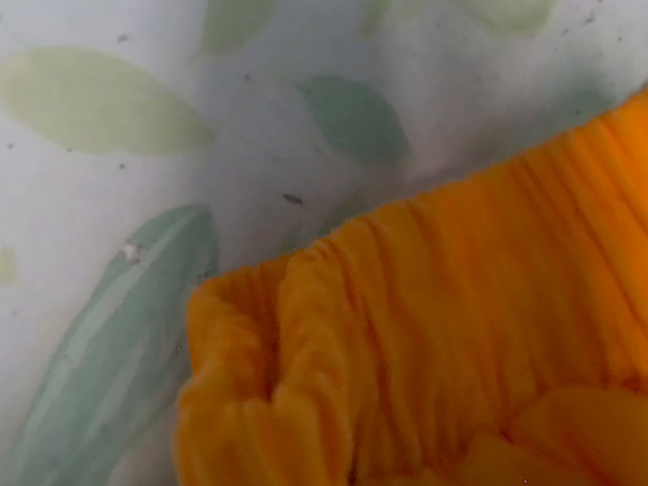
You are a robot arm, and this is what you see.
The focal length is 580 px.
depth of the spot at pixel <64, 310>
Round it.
Around 10 centimeters.
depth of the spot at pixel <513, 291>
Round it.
Around 13 centimeters.
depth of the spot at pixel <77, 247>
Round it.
Around 10 centimeters.
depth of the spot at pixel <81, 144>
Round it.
Around 10 centimeters.
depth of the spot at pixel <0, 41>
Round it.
Around 9 centimeters.
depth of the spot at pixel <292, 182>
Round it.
Around 11 centimeters.
